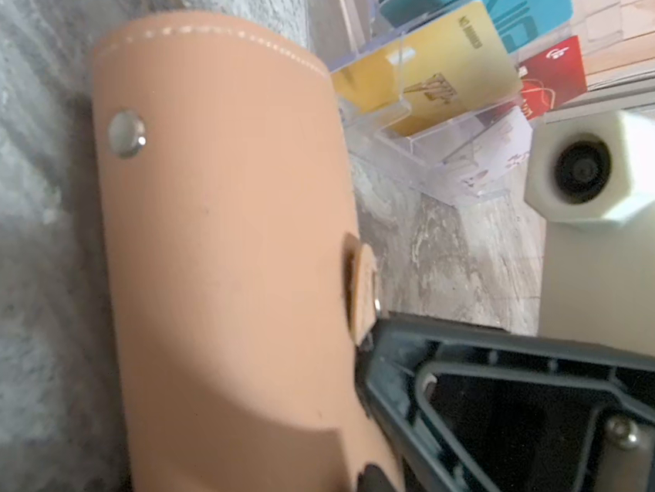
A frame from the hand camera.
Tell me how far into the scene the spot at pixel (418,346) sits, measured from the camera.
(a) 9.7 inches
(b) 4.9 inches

b

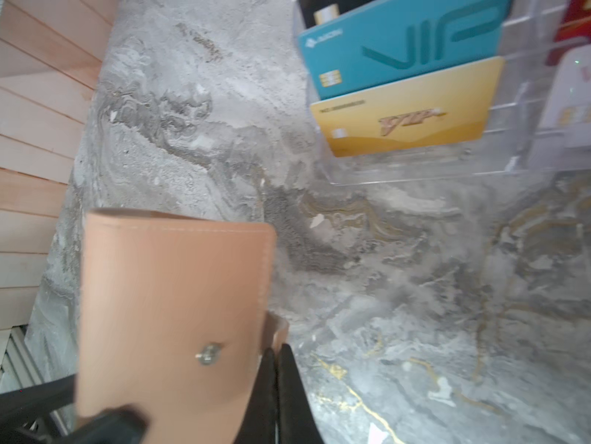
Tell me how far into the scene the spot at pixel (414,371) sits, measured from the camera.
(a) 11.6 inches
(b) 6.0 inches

b

